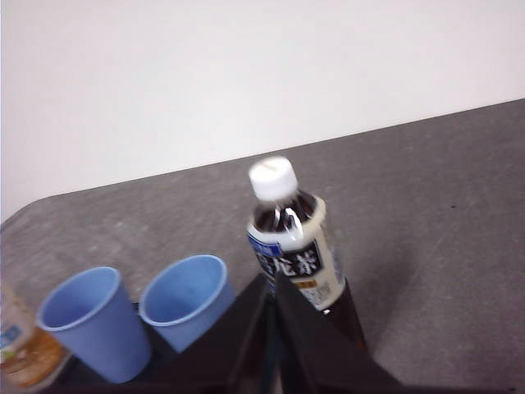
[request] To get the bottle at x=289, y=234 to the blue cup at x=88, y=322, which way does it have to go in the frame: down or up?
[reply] down
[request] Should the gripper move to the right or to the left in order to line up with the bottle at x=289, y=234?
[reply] right
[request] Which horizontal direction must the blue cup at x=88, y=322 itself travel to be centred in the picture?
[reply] right
